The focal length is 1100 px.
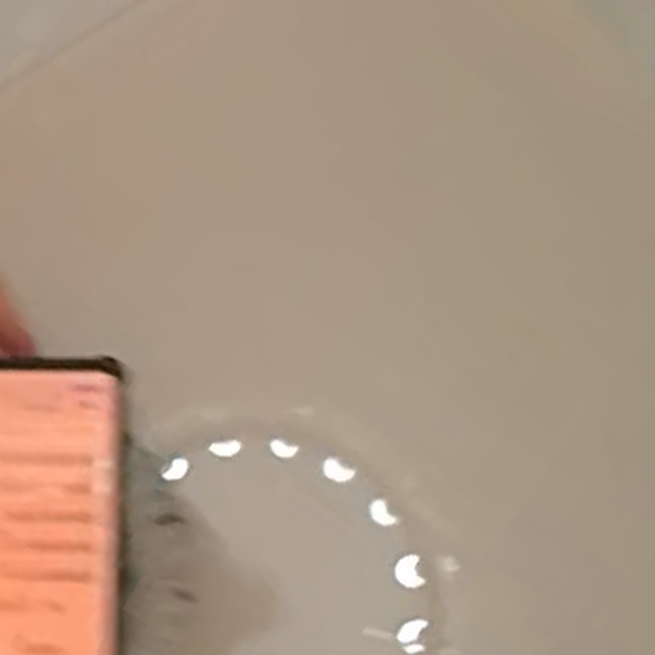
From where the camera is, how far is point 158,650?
1.240 feet

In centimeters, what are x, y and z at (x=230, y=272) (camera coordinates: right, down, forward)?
(-8.9, -5.0, 99.5)

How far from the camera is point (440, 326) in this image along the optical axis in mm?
963

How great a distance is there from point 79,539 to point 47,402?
0.049 m

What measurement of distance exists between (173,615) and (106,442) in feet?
0.210

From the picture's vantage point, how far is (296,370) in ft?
3.139

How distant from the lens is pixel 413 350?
950 millimetres

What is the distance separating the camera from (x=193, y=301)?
990 mm

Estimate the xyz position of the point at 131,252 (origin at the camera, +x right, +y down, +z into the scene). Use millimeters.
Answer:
(-181, -69, 995)

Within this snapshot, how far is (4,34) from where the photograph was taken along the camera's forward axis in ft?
3.269

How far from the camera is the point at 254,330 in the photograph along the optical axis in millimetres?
974

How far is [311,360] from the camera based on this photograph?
95.5 centimetres

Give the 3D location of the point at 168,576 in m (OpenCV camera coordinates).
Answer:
(-0.056, 0.087, 0.385)

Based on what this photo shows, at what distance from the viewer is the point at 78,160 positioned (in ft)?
3.240
